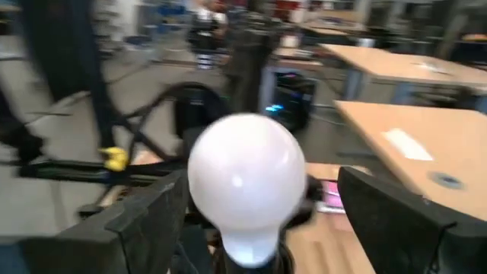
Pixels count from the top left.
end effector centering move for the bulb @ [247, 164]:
8 millimetres left, then 6 millimetres up
